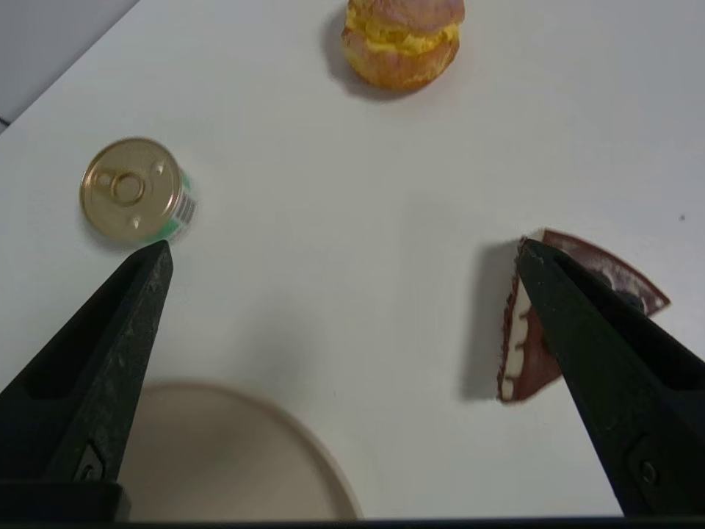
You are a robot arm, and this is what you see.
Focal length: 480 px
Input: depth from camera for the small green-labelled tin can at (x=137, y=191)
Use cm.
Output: 28.8 cm
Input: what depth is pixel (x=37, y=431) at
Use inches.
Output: 2.5 in
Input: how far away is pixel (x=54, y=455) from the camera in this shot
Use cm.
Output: 6.0 cm
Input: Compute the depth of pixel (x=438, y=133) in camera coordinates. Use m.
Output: 0.319 m
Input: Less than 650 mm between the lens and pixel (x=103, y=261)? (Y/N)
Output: Y
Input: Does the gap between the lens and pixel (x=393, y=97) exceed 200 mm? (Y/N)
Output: Y
